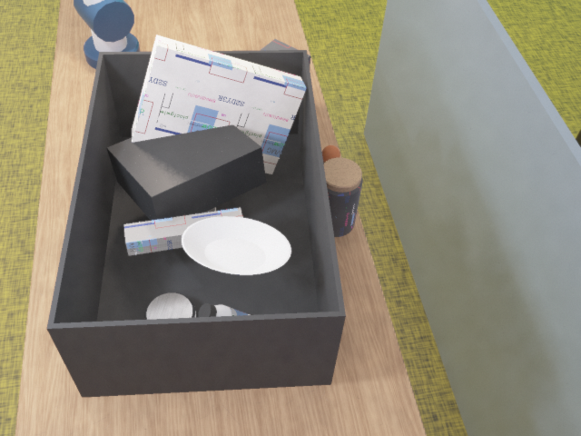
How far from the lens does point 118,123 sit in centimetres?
134.9

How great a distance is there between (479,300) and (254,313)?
62.6 centimetres

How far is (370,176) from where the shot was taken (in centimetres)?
221.3

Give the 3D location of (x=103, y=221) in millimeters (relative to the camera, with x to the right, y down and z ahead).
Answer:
(-345, 6, 1169)

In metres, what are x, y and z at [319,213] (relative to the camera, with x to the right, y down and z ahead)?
(0.048, -0.007, 1.072)

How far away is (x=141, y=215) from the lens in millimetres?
1246

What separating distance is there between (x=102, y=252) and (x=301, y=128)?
1.545 ft

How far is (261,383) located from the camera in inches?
40.15

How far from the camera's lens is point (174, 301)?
1.087 m

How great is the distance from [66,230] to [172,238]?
6.79 inches

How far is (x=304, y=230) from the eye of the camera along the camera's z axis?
1.240 m

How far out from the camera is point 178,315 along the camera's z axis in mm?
1069

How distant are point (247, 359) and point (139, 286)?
296 millimetres

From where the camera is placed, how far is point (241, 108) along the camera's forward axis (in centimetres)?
117.3

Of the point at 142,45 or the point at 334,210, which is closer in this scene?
the point at 334,210

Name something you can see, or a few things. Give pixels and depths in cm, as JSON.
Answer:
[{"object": "box", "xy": [216, 97], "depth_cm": 115.2}]

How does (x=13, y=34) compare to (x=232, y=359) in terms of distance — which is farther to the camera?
(x=13, y=34)
